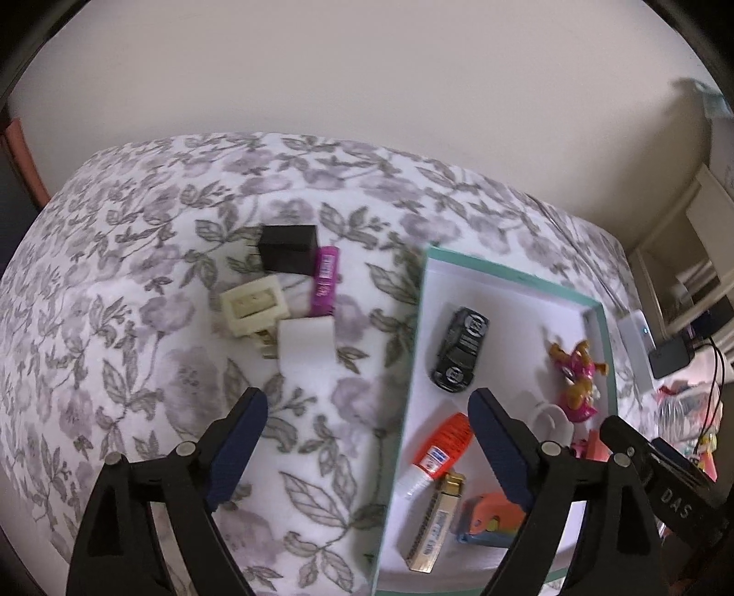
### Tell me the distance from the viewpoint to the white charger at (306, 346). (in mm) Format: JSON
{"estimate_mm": 199}

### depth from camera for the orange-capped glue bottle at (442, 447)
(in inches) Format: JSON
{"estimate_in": 7.0}

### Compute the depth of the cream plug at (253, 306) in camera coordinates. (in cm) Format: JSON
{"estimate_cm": 21.2}

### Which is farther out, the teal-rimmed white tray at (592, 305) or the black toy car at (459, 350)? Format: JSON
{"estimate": "teal-rimmed white tray"}

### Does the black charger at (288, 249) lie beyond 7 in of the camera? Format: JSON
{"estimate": true}

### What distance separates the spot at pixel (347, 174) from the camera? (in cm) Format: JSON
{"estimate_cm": 33.4}

